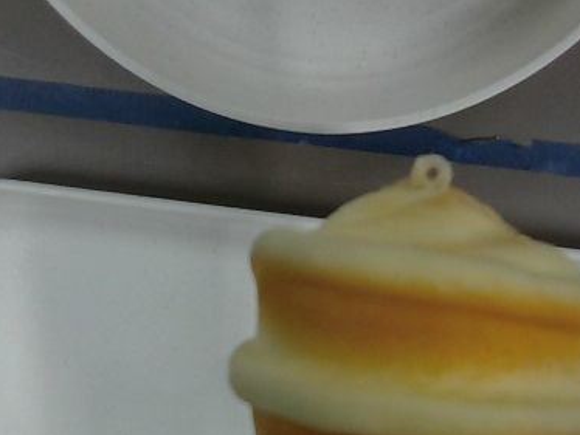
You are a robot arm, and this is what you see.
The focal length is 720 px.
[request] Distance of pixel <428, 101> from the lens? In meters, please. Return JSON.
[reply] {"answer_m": 0.20}
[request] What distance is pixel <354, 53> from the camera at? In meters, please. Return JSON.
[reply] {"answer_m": 0.22}
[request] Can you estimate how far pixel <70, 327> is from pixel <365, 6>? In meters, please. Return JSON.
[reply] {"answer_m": 0.14}
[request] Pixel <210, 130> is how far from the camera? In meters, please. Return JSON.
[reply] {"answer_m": 0.23}
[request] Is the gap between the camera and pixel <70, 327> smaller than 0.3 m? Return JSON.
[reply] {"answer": true}
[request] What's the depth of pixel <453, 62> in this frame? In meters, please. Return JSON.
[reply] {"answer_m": 0.21}
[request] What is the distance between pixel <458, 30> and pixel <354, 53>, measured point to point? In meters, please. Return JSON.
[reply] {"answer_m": 0.03}
